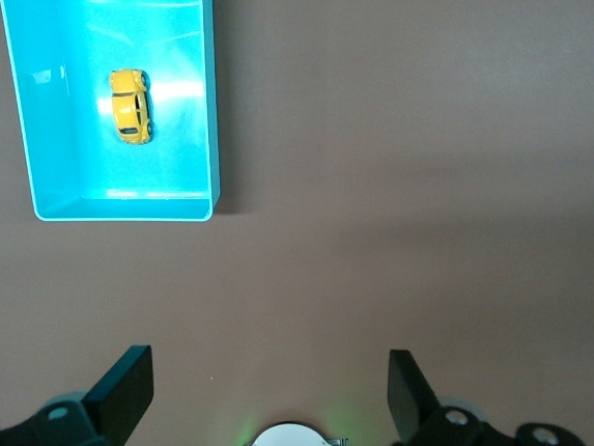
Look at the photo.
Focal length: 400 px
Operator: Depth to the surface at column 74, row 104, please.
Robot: About 59.6 centimetres
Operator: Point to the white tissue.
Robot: Not in view
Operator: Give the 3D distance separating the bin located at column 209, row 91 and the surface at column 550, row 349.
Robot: About 69.2 centimetres
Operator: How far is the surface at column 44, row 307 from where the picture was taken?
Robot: About 67.6 centimetres
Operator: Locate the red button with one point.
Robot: Red button not visible
